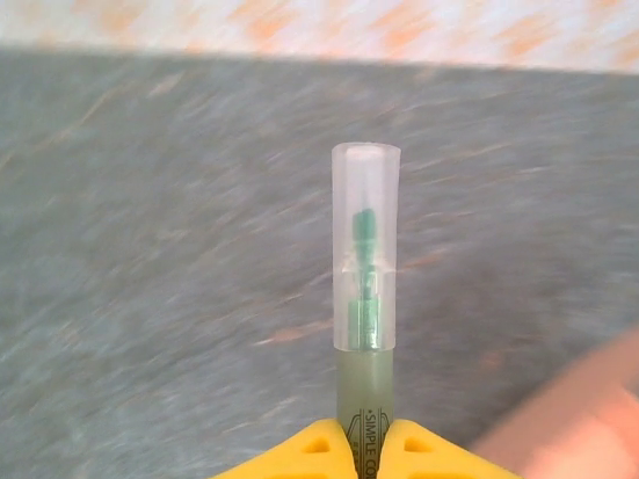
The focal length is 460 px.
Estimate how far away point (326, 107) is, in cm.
46.4
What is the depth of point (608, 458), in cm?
34.8
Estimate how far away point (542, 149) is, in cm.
48.3
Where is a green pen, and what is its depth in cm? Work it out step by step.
Pixel: (364, 167)
Opposite edges: (336, 349), (392, 349)
Apparent span = 392 - 336 = 56 px
True span ≈ 1.1 cm
Depth = focal length * true span / apparent span = 460 * 1.1 / 56 = 9.0 cm
